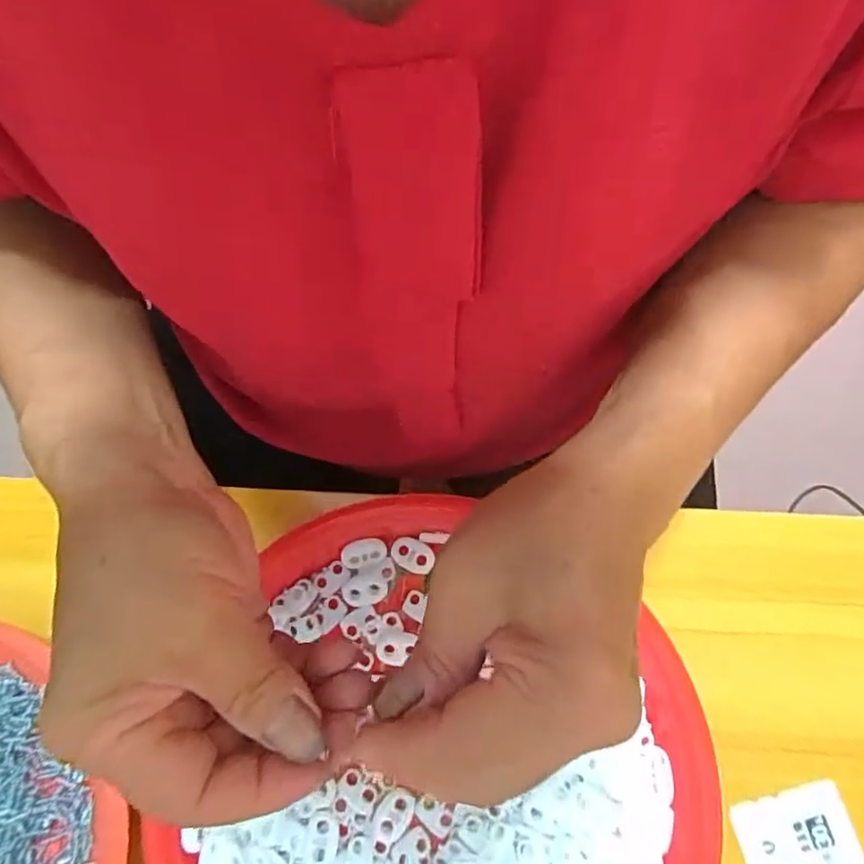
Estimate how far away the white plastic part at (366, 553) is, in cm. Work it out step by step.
Endpoints: (340, 559), (386, 546)
Real size ~ 2.4 cm
Size in the image = sqrt((386 - 340)**2 + (559 - 546)**2) = 48 px
Focal length ~ 590 px
Depth = focal length * real size / size in the image = 590 * 2.4 / 48 = 29.5 cm
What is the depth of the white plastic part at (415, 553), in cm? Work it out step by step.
Endpoints: (390, 555), (434, 555)
Real size ~ 2.2 cm
Size in the image = 434 - 390 = 44 px
Depth = focal length * real size / size in the image = 590 * 2.2 / 44 = 29.5 cm
